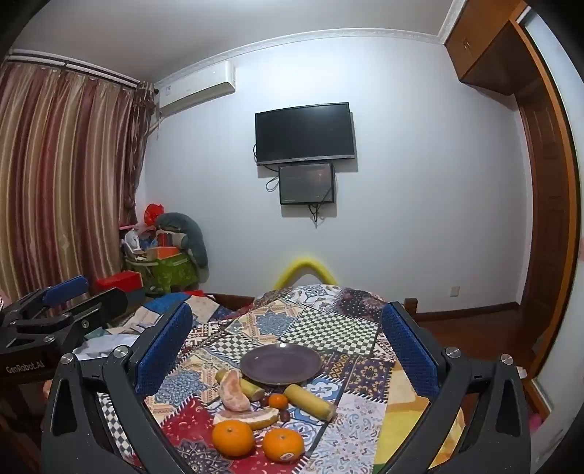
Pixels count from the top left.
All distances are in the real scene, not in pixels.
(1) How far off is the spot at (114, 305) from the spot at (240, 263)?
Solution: Roughly 1775 millimeters
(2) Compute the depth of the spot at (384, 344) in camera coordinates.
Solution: Roughly 542 millimeters
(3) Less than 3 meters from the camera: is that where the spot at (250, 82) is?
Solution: Yes
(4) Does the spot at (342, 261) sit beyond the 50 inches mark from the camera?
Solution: Yes
